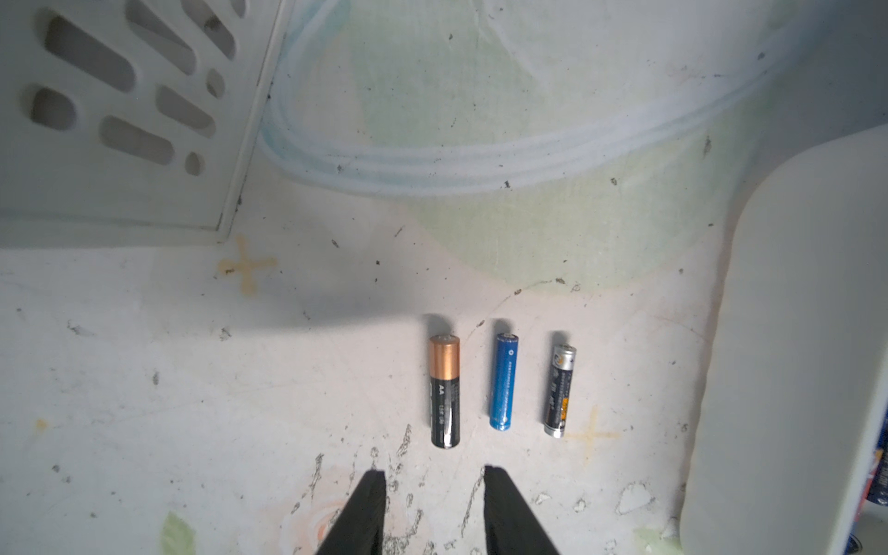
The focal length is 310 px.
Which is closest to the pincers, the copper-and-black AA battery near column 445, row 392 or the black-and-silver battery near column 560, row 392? the copper-and-black AA battery
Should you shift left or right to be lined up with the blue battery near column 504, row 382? right
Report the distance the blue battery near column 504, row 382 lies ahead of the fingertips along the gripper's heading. 0.050 m
